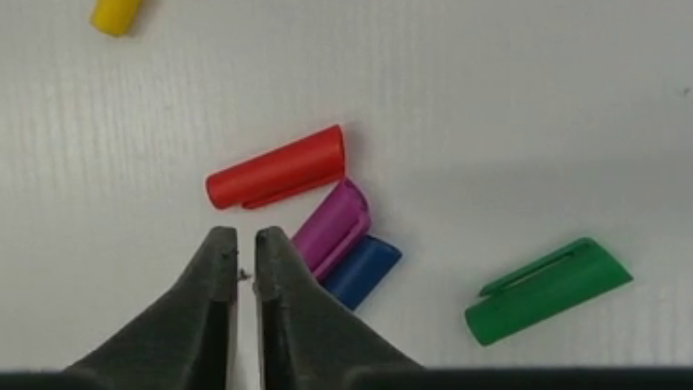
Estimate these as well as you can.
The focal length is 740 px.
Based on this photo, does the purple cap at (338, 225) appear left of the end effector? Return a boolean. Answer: false
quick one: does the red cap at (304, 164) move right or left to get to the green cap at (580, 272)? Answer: right
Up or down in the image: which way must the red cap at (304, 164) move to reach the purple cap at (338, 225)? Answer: down
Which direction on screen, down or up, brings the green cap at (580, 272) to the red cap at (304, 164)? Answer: up
